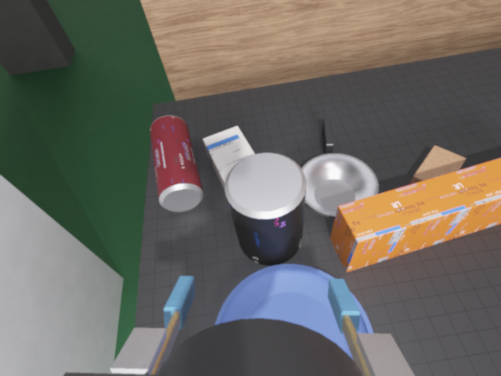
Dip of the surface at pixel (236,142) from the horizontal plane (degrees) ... 0°
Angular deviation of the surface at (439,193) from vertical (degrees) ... 90°
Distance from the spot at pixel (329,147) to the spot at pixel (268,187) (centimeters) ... 17cm
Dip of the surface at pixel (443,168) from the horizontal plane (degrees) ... 0°
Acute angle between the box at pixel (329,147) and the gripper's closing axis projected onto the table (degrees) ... 88°
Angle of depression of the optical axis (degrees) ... 54°
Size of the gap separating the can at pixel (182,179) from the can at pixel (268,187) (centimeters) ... 6cm
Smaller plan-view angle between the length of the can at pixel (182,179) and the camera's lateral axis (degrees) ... 74°
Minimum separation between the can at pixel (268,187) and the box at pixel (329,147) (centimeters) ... 10cm
